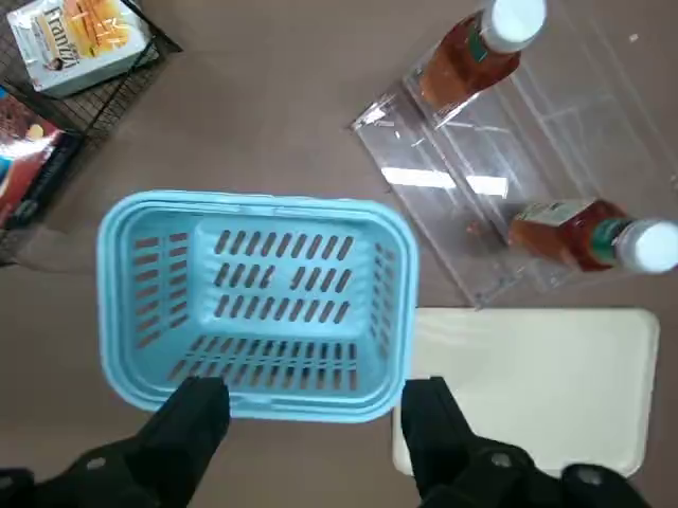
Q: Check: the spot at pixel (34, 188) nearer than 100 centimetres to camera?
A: Yes.
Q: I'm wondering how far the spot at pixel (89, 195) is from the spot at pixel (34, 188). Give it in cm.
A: 6.6 centimetres.
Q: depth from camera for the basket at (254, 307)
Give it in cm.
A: 59.9 centimetres.
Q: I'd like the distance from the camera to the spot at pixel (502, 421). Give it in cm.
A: 61.9 centimetres.
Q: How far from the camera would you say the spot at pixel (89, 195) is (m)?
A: 0.579 metres.
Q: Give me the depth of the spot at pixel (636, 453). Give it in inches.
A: 24.6 inches.
